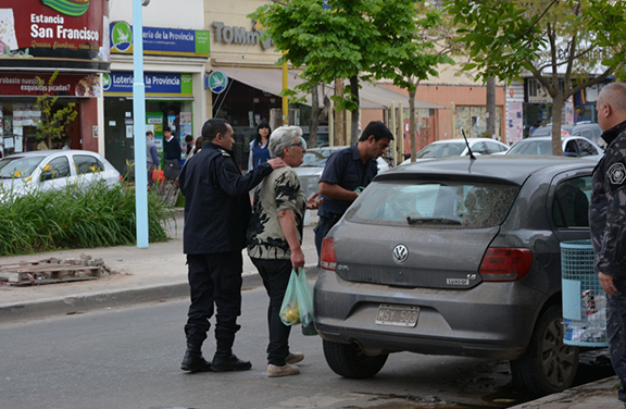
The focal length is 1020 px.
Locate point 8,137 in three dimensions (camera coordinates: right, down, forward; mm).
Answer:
(-8319, -1824, 27804)

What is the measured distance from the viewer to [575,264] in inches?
243

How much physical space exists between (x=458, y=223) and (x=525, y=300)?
671 mm

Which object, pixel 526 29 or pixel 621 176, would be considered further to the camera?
pixel 526 29

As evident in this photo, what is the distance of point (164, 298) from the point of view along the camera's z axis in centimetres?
1236

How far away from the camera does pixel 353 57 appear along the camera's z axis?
20.7 m

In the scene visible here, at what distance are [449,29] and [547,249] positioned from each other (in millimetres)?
28986

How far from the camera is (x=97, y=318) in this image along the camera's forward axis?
1094 cm

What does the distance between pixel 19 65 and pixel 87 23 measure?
2503 mm

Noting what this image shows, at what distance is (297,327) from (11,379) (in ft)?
9.95

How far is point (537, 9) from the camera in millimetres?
28690

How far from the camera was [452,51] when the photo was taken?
102ft

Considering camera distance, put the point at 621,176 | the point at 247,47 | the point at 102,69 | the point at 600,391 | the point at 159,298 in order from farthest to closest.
the point at 247,47 → the point at 102,69 → the point at 159,298 → the point at 600,391 → the point at 621,176

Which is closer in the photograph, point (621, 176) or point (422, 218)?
point (621, 176)

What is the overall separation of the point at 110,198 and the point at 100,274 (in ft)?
13.1

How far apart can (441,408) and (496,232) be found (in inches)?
48.7

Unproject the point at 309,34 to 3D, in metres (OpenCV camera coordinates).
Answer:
(-0.08, -3.46, 20.78)

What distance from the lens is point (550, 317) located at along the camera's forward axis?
6784 mm

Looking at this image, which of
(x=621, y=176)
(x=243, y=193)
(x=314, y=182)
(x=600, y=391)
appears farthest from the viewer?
(x=314, y=182)

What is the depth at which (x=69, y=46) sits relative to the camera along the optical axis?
2794 centimetres

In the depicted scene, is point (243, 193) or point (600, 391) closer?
point (600, 391)

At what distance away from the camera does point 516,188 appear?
6848 mm

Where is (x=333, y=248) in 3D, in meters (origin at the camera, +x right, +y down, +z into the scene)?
(0.14, 0.31, 7.27)
